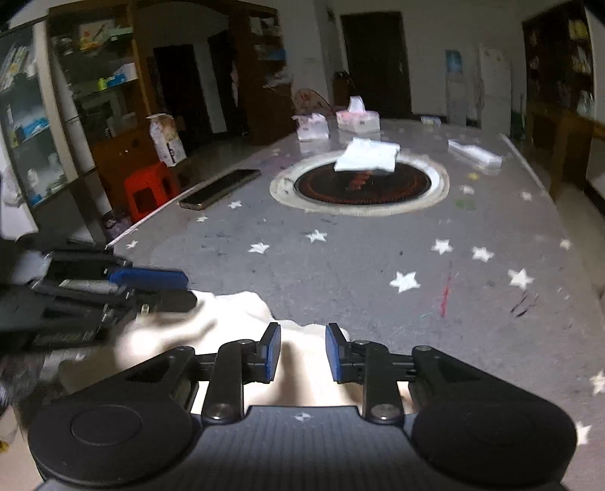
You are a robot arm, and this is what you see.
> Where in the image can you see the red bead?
I don't see a red bead.
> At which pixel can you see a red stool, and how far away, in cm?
x=149, y=191, 176.9 cm
